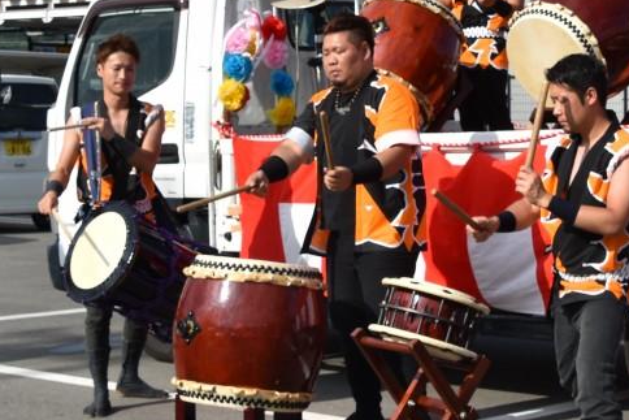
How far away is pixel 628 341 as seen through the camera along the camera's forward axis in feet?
24.4

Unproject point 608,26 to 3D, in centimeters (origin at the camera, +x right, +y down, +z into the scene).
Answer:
(145, -90, 773)

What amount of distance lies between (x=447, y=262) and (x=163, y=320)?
146cm

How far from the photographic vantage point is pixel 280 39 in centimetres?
965

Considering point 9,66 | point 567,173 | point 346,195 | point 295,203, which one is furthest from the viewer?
point 9,66

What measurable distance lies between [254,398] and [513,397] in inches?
91.5

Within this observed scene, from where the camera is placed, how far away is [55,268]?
353 inches

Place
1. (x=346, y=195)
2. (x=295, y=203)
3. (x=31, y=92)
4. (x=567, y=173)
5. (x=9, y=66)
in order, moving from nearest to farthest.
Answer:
(x=567, y=173) < (x=346, y=195) < (x=295, y=203) < (x=31, y=92) < (x=9, y=66)

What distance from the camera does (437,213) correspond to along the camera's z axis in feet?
27.0

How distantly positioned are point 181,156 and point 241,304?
3.14 m

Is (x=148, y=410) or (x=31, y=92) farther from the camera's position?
(x=31, y=92)

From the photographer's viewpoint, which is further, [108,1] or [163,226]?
[108,1]

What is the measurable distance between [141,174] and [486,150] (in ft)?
5.99

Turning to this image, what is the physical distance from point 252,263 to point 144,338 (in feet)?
7.41

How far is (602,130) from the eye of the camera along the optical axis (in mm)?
5816

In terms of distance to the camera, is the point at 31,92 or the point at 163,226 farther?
the point at 31,92

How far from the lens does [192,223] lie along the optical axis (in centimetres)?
1024

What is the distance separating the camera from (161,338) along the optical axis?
8.12m

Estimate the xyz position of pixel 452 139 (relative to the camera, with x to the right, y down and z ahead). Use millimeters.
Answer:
(703, -356, 8049)

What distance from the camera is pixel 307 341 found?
23.3 ft

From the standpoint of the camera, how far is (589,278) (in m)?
5.80

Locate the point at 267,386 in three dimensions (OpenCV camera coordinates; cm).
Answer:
(-20, 77, 700)

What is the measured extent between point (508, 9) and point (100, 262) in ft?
9.14
